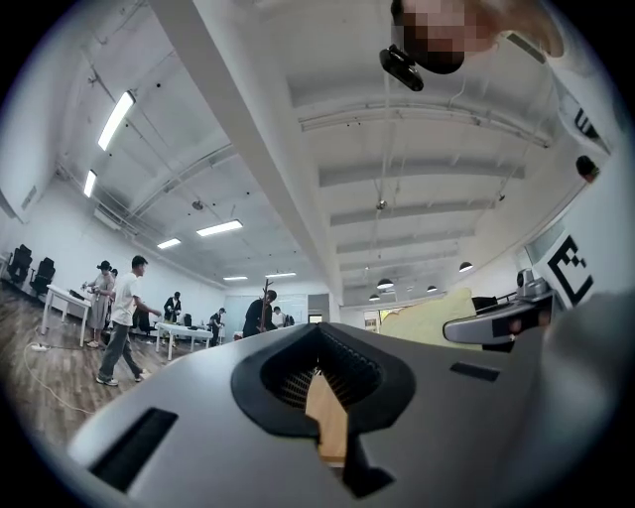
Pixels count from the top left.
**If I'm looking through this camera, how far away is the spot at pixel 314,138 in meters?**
about 2.11 m

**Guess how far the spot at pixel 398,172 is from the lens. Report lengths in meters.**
about 2.56 m

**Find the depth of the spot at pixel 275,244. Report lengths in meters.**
about 5.18 m

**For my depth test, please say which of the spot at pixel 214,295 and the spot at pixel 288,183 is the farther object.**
the spot at pixel 214,295

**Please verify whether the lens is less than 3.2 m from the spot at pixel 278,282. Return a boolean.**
false

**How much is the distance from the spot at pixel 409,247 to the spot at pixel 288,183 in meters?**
about 5.62 m

